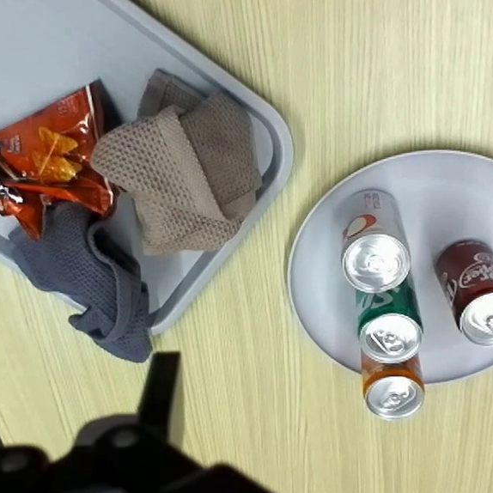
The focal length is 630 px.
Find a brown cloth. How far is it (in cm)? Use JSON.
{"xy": [177, 157], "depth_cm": 50.0}
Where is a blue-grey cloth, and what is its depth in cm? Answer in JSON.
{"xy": [74, 263], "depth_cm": 58.4}
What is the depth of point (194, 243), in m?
0.559
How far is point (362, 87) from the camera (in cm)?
54.9
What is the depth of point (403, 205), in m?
0.596
